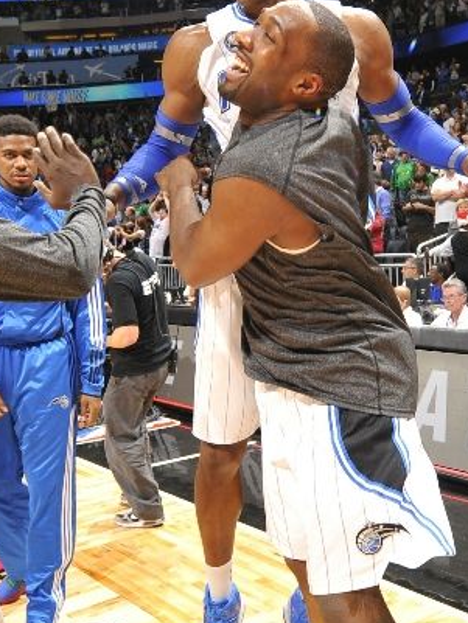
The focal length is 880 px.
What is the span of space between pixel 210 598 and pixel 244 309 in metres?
1.15

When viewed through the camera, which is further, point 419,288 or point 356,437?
point 419,288

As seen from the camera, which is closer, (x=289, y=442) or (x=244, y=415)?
(x=289, y=442)

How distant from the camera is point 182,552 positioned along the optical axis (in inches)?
181

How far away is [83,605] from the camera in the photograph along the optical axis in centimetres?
393

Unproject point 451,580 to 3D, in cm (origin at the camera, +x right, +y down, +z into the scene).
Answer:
(102, 126, 394)

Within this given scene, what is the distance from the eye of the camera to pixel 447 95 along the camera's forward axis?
2216 cm

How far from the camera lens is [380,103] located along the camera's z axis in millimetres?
2524

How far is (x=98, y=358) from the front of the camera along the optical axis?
3523mm

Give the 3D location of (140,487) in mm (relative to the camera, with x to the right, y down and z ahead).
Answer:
(-537, 1027, 5103)

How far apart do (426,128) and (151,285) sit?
9.48ft

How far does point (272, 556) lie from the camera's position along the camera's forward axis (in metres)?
4.30

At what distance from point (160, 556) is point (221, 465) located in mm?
2156

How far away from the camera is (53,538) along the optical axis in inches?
133

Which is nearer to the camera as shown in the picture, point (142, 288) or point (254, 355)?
point (254, 355)

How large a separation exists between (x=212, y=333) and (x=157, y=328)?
9.60ft

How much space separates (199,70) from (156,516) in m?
3.22

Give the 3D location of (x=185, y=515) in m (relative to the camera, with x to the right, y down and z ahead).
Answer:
(-0.29, 1.25, 5.31)

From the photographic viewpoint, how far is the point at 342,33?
1702 mm

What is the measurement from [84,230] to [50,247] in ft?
0.48

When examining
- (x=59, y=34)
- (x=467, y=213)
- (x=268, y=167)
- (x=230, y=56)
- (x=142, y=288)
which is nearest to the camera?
(x=268, y=167)

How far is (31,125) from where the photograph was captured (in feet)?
11.5

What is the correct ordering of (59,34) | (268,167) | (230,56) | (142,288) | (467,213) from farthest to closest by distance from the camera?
(59,34) > (467,213) > (142,288) > (230,56) > (268,167)
